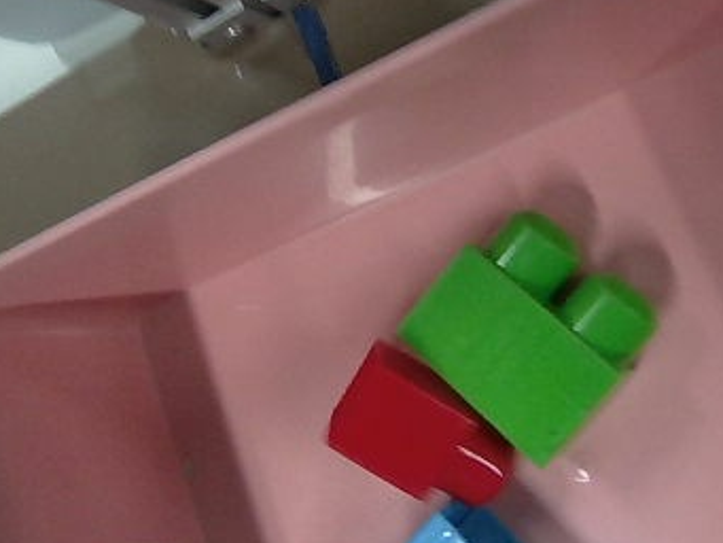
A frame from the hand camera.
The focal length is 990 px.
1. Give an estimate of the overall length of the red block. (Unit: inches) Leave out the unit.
2.3
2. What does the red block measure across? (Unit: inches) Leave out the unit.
1.4
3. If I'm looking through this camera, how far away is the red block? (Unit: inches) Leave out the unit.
12.4
